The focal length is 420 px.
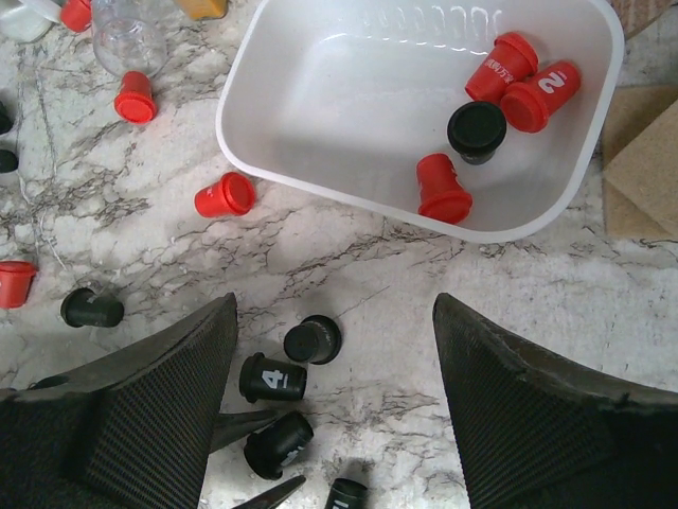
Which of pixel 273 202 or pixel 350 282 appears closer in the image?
pixel 350 282

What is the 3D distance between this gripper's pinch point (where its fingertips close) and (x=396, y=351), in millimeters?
165

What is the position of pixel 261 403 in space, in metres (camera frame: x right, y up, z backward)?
(-0.063, -0.115, -0.325)

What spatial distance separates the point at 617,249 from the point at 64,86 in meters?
0.559

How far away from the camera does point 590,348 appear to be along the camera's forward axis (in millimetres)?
261

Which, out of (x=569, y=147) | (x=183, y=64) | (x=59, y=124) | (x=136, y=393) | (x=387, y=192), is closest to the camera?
(x=136, y=393)

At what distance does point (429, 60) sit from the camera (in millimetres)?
320

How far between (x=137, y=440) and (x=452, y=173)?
0.244 meters

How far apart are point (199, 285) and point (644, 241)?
33.3 centimetres

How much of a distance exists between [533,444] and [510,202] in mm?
241

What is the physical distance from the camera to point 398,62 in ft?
1.079

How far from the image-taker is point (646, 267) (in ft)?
0.848

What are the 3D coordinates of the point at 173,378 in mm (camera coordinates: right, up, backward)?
(-37, -27, -91)

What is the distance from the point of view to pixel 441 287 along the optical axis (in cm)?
29.7

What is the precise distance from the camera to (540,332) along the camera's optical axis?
10.70 inches

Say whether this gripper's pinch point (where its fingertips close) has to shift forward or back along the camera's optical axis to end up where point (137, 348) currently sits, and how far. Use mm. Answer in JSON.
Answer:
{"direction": "back", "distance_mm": 55}

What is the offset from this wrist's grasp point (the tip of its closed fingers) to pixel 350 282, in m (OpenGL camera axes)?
(0.012, -0.002, -0.170)

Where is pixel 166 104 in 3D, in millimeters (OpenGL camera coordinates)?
(-172, 150, -408)

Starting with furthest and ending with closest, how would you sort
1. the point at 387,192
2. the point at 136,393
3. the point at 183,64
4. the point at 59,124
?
the point at 59,124 > the point at 183,64 > the point at 387,192 > the point at 136,393

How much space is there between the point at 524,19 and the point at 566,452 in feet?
0.947

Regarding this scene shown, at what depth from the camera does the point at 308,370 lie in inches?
12.51

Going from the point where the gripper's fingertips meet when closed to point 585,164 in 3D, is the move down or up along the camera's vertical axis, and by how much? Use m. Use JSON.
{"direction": "up", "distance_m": 0.067}

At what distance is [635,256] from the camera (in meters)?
0.261

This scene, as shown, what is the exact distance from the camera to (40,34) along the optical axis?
48.5cm

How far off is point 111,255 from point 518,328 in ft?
1.197

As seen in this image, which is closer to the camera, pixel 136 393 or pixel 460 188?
pixel 136 393

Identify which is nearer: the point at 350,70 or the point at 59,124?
the point at 350,70
